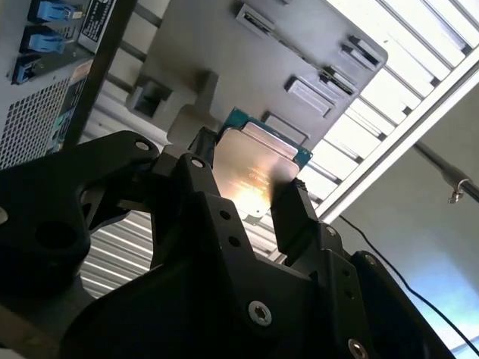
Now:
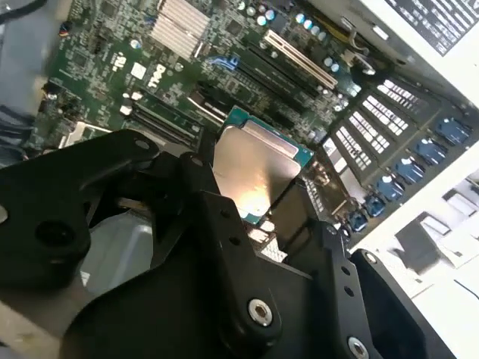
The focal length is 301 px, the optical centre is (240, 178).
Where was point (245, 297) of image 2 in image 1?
on the gripper
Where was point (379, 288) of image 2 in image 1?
on the gripper
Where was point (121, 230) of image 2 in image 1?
out of view
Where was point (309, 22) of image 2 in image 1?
out of view
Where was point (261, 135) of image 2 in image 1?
moved
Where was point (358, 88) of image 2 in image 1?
out of view
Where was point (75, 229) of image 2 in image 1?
on the gripper
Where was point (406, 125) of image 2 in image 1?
out of view
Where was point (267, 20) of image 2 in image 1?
out of view
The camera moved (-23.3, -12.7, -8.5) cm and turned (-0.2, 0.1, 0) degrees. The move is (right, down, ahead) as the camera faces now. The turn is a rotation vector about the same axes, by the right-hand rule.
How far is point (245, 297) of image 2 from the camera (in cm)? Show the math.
Same point in image 1: it moves with the camera, so can't triangulate
Estimated depth ≈ 6.3 cm
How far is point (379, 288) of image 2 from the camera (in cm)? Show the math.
Same point in image 1: it moves with the camera, so can't triangulate
Estimated depth ≈ 10.1 cm
